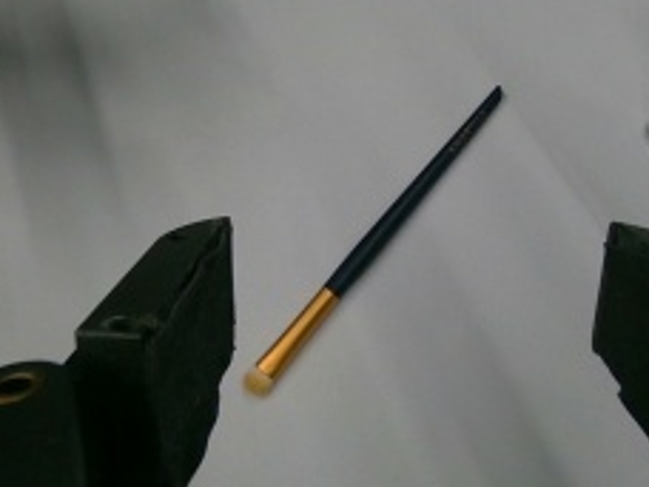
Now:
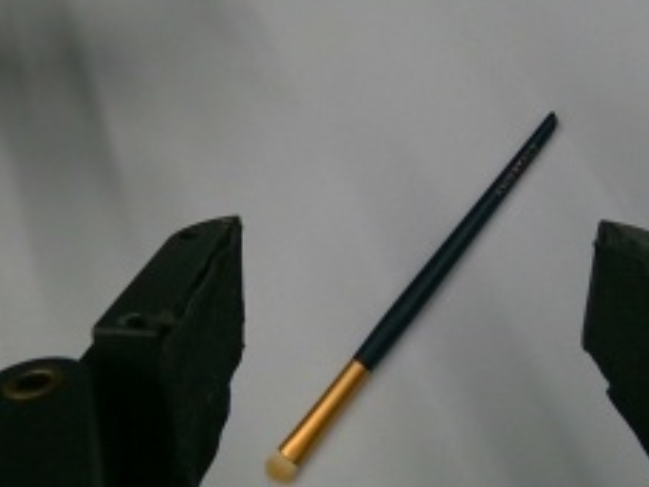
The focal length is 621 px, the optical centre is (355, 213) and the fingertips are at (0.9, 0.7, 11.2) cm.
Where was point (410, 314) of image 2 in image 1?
[371, 254]
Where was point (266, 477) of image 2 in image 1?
[243, 388]
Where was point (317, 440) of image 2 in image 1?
[290, 357]
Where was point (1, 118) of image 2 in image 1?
[4, 102]
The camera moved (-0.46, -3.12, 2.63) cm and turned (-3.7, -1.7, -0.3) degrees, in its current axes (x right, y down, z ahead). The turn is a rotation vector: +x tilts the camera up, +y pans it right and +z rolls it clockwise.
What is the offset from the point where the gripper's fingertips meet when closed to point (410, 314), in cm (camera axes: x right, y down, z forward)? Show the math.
Same point in image 1: (371, 254)
Lens distortion: small
With the camera's turn undone = (371, 254) rotated by (3.7, 1.7, 0.3) degrees = (389, 214)
Parallax in y = 214 - 314 = -100 px
Pixels from centre = 214 - 213 = 1 px
Depth = (focal length * move down - pixels from centre * move ahead) / parallax = (621 * (-3.12) - 1 * 2.63) / (-100) = (-1937.52 - 2.63) / (-100) = -1940.15 / (-100) = 19.4 cm
Right of the camera = (x - centre x) * depth / focal length = (410 - 355) * 19.4 / 621 = 1.7 cm
Down from the camera = (y - centre y) * depth / focal length = (314 - 213) * 19.4 / 621 = 3.2 cm
Offset = (right, down, depth) - fingertips = (1.7, 3.2, 19.4) - (0.9, 0.7, 11.2) = (0.8, 2.5, 8.2) cm
Between the fingers? no
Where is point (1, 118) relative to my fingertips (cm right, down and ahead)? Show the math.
Same point in image 1: (4, 102)
Lens distortion: small
With the camera's turn undone = (4, 102) rotated by (3.7, 1.7, 0.3) degrees = (24, 60)
Parallax in y = 60 - 118 = -58 px
Pixels from centre = 60 - 213 = -153 px
Depth = (focal length * move down - pixels from centre * move ahead) / parallax = (621 * (-3.12) - (-153) * 2.63) / (-58) = (-1937.52 - (-402.39)) / (-58) = -1535.13 / (-58) = 26.5 cm
Right of the camera = (x - centre x) * depth / focal length = (1 - 355) * 26.5 / 621 = -15.1 cm
Down from the camera = (y - centre y) * depth / focal length = (118 - 213) * 26.5 / 621 = -4.1 cm
Offset = (right, down, depth) - fingertips = (-15.1, -4.1, 26.5) - (0.9, 0.7, 11.2) = (-16.0, -4.8, 15.3) cm
Between the fingers? no
